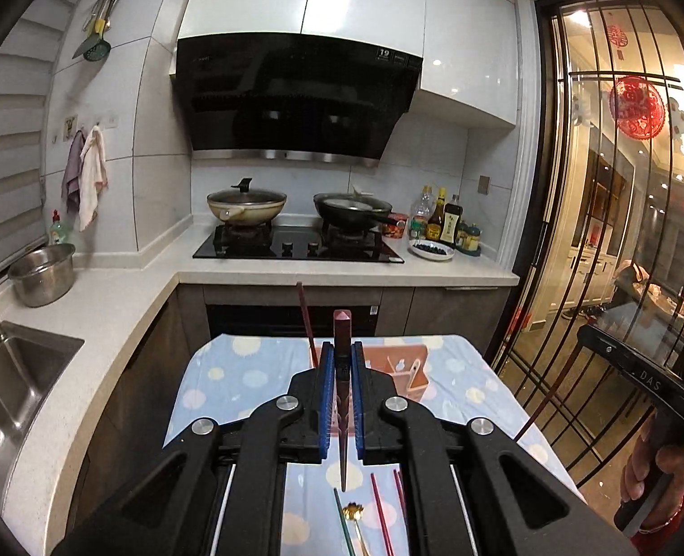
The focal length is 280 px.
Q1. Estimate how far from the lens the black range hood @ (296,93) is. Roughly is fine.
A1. Approximately 82 cm.

